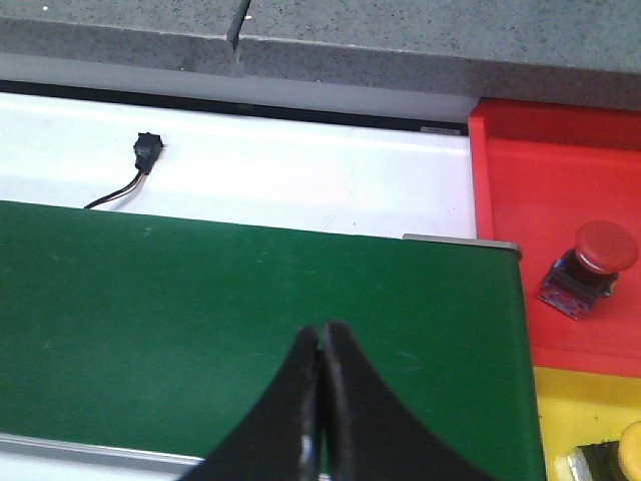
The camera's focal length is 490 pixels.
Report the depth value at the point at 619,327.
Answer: about 37.3 cm
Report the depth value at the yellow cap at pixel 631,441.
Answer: about 25.8 cm
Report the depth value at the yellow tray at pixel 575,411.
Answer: about 34.0 cm
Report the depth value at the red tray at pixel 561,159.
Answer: about 46.8 cm
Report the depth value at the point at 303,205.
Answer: about 43.5 cm
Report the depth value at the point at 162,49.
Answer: about 43.2 cm
